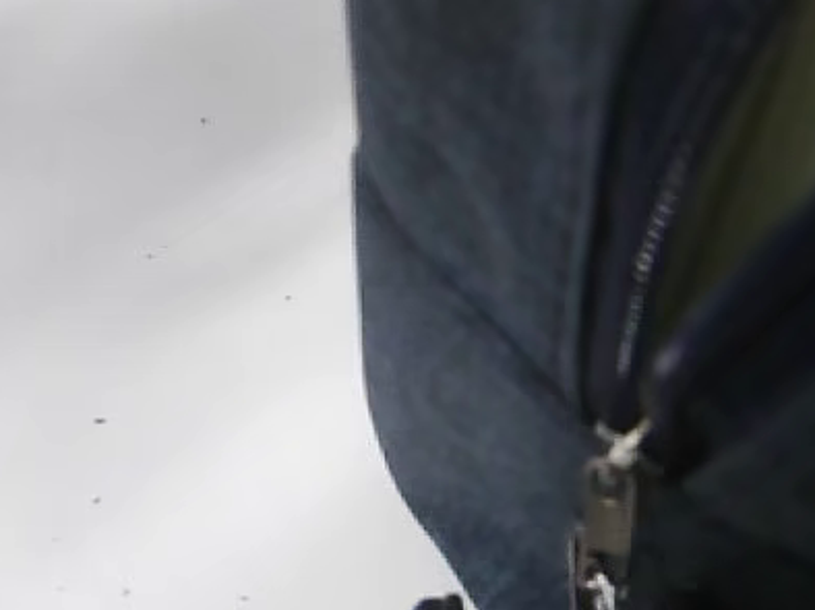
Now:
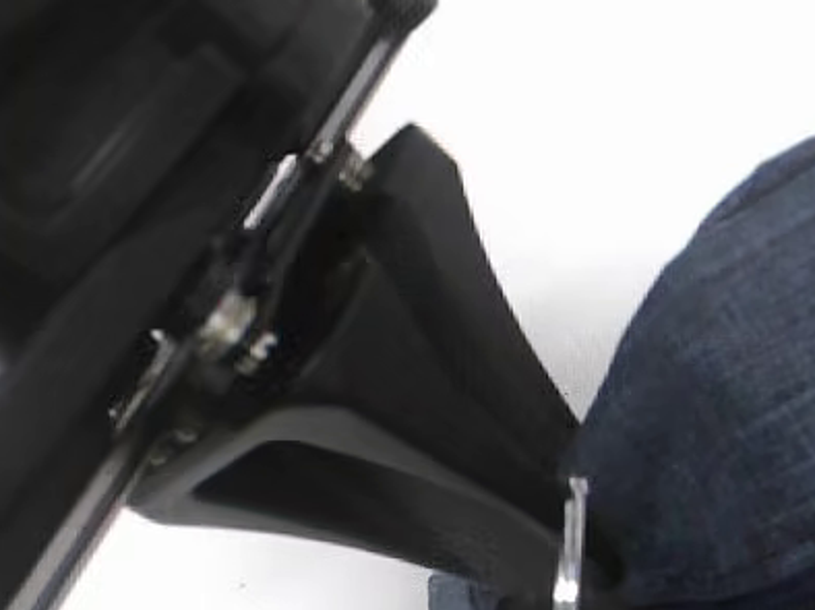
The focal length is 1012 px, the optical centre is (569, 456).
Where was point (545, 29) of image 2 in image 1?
out of view
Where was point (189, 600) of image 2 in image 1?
out of view
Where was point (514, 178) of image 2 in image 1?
out of view
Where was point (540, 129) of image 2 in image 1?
out of view
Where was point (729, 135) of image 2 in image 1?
out of view
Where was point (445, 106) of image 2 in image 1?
out of view
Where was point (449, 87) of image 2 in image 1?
out of view
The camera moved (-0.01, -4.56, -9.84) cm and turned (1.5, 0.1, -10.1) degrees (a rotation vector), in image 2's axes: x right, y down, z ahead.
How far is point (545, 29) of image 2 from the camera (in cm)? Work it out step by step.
Same point in image 1: out of view, so can't triangulate
Depth by eye ≈ 48.5 cm
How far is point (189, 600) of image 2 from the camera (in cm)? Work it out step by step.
Same point in image 1: out of view, so can't triangulate
Depth by eye ≈ 29.2 cm
